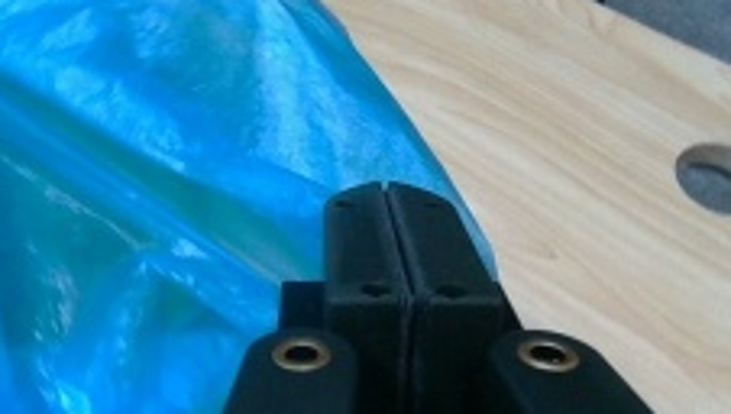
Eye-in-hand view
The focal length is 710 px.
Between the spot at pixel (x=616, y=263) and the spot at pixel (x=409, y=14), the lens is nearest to the spot at pixel (x=616, y=263).
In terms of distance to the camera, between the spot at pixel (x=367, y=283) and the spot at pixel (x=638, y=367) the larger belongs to the spot at pixel (x=638, y=367).
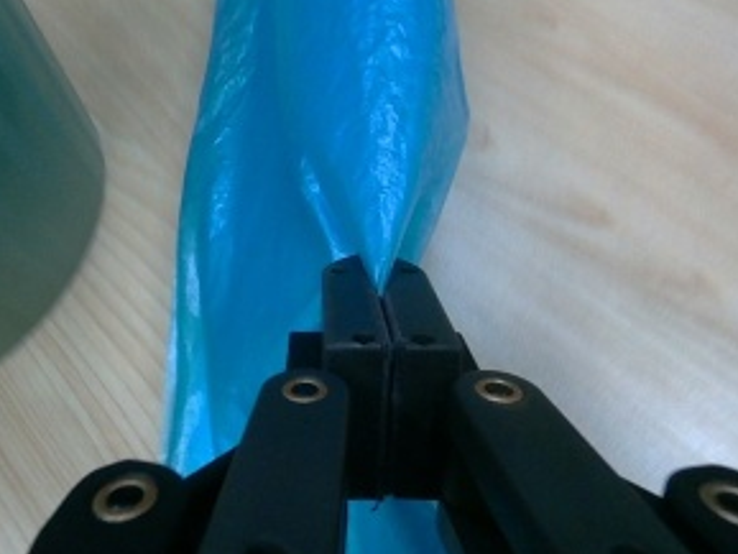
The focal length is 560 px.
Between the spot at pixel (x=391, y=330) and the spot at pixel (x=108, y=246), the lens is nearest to the spot at pixel (x=391, y=330).
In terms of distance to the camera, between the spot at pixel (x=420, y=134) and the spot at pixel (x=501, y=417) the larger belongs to the spot at pixel (x=420, y=134).
